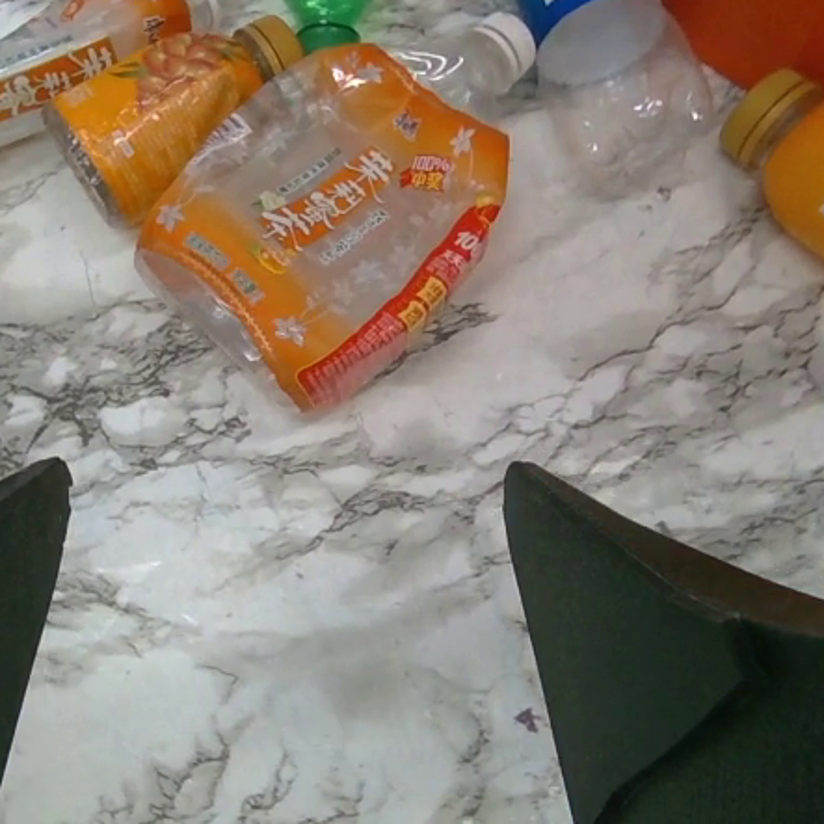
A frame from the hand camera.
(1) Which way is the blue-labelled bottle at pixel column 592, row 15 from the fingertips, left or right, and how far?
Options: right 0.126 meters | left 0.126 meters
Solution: right 0.126 meters
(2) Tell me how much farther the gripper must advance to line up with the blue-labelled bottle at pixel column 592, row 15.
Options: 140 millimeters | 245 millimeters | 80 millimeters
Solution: 245 millimeters
